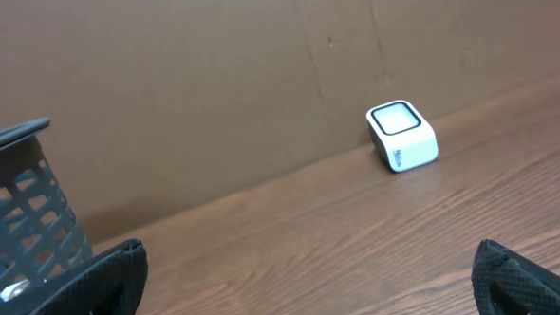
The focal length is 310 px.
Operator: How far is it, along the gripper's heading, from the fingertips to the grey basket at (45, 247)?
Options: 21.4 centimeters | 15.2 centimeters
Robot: 15.2 centimeters
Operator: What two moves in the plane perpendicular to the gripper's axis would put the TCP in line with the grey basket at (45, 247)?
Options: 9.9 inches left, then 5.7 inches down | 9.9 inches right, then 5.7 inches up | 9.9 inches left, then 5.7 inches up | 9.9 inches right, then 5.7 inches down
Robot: 9.9 inches left, then 5.7 inches down
